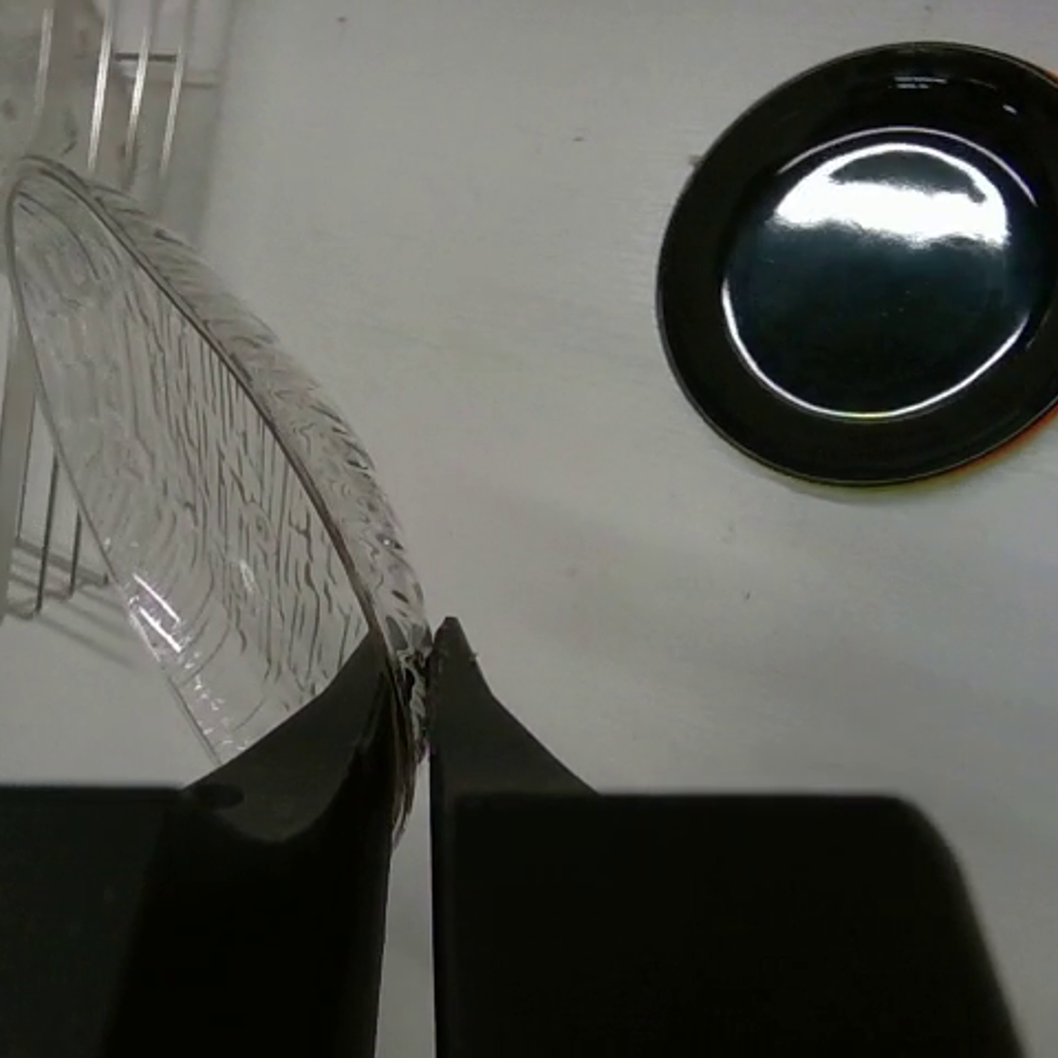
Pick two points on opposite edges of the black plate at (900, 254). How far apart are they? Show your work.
Actual span ≈ 14.7 cm
Edge pixels: (799, 77), (1000, 447)
Span in pixels = √((1000 − 799)² + (447 − 77)²) = 421 px
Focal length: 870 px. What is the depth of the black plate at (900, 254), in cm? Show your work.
Distance from the camera = focal length × actual span ÷ span in pixels = 870 × 14.7 ÷ 421 = 30.4 cm
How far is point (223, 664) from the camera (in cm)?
20.1
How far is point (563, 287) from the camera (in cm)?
38.7
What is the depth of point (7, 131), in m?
0.421
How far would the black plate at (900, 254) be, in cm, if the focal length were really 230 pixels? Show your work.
Distance from the camera = focal length × actual span ÷ span in pixels = 230 × 14.7 ÷ 421 = 8.0 cm
